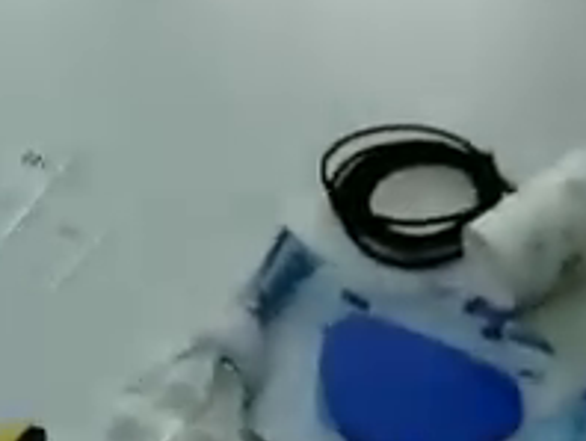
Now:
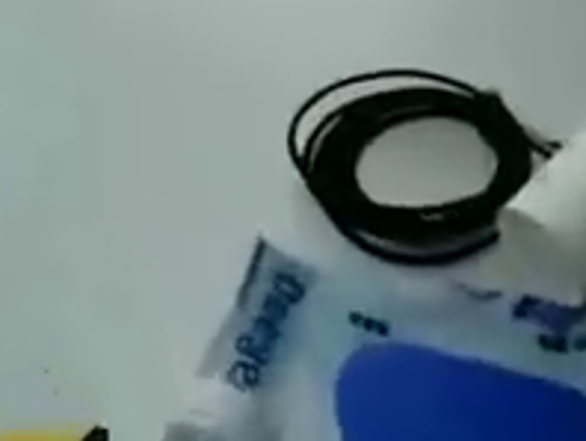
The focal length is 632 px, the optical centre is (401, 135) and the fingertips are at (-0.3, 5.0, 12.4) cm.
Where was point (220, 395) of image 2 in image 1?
[237, 326]
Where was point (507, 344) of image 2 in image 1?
[457, 330]
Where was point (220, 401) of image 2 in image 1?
[236, 330]
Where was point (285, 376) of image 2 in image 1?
[285, 329]
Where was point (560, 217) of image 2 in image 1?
[502, 240]
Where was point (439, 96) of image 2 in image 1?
[445, 149]
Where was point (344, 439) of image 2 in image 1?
[321, 377]
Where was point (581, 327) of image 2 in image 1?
[513, 324]
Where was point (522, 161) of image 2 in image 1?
[494, 198]
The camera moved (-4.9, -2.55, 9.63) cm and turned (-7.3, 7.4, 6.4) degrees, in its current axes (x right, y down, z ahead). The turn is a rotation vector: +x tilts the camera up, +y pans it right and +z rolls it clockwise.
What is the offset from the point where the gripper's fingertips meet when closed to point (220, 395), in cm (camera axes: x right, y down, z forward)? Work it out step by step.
Match in image 1: (237, 326)
Lens distortion: noticeable, but triangulation still works here
With the camera's turn undone = (237, 326) rotated by (7.3, -7.4, -6.4) degrees = (172, 268)
Shift in y = 268 - 395 = -127 px
Pixels from centre = 268 - 135 = 133 px
Depth = (focal length * move down - pixels from centre * move ahead) / shift = (632 * (-2.55) - 133 * 9.63) / (-127) = (-1611.6 - 1280.79) / (-127) = -2892.39 / (-127) = 22.8 cm
Right of the camera: about -7.1 cm
Down from the camera: about 10.3 cm
From the fingertips = (right, down, depth) - fingertips = (-7.1, 10.3, 22.8) - (-0.3, 5.0, 12.4) = (-6.8, 5.3, 10.4) cm
Is that point where the fingertips would close? no
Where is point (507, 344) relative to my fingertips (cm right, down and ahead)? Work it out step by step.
Match in image 1: (457, 330)
Lens distortion: small
With the camera's turn undone = (457, 330) rotated by (7.3, -7.4, -6.4) degrees = (391, 241)
Shift in x = 391 - 507 = -116 px
Pixels from centre = 391 - 401 = -10 px
Depth = (focal length * move right - pixels from centre * move ahead) / shift = (632 * (-4.9) - (-10) * 9.63) / (-116) = (-3096.8 - (-96.3)) / (-116) = -3000.5 / (-116) = 25.9 cm
Right of the camera: about 4.6 cm
Down from the camera: about 9.0 cm
From the fingertips = (right, down, depth) - fingertips = (4.6, 9.0, 25.9) - (-0.3, 5.0, 12.4) = (4.9, 4.0, 13.5) cm
Is that point where the fingertips would close? no
